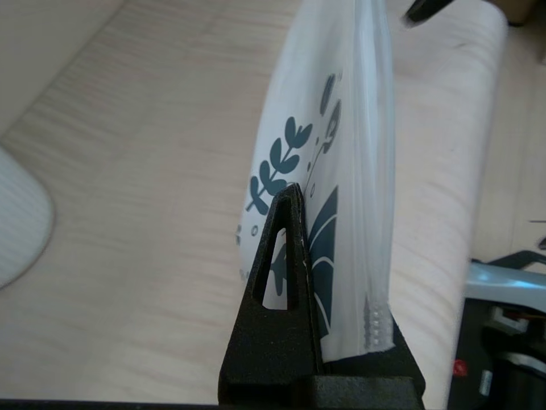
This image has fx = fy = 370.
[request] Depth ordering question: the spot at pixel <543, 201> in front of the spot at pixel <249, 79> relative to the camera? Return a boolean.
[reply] false
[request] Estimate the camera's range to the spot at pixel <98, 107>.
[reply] 30.6 centimeters
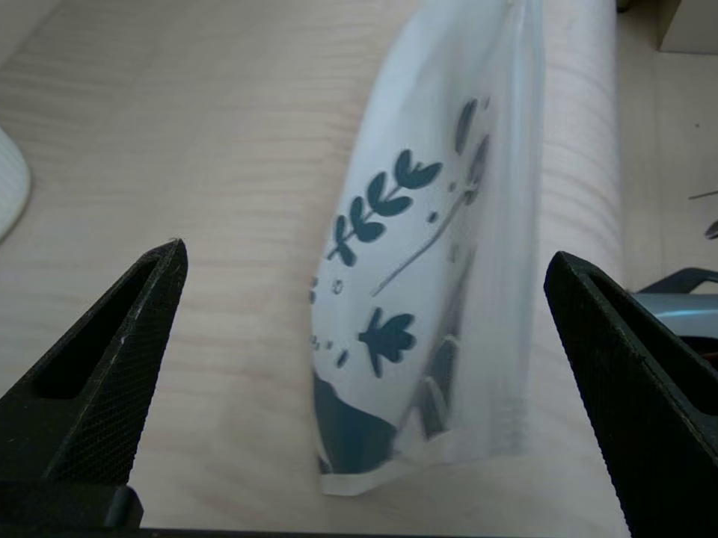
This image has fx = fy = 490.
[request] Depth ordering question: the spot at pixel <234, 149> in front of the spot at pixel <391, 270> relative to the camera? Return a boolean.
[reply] false
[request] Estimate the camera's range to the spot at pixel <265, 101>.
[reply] 25.0 centimeters
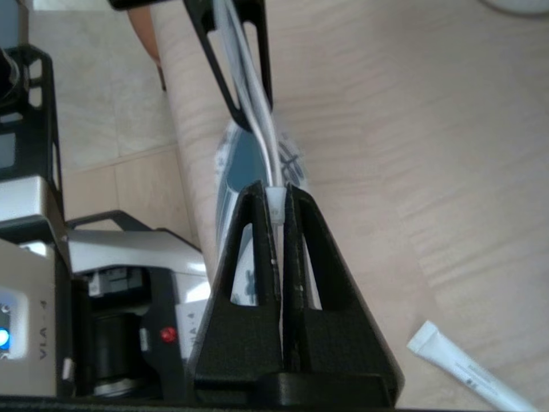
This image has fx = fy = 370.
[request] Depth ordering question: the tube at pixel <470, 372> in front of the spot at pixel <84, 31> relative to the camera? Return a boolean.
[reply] true
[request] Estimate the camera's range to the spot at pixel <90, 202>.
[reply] 117.7 centimeters
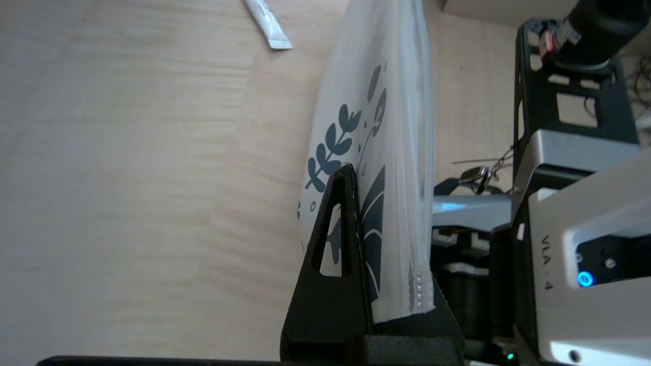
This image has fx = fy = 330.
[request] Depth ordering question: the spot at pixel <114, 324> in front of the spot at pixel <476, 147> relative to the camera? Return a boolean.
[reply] true
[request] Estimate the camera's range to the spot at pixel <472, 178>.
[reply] 56.9 centimeters
